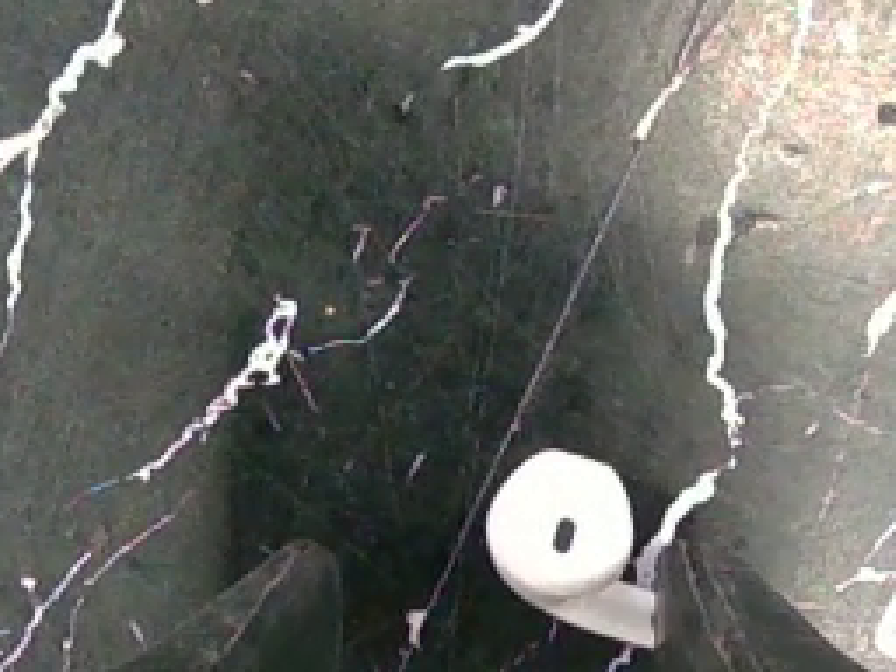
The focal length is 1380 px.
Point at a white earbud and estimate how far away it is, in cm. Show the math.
Position in the image: (561, 530)
Edges: (499, 573), (631, 540)
Apparent size = √((631 − 499)² + (573 − 540)²) = 136 px
Real size ≈ 1.5 cm
Depth = focal length × real size / apparent size = 1380 × 1.5 / 136 = 15.2 cm
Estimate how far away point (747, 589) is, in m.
0.125
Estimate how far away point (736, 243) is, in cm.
14.9
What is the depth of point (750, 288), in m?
0.150
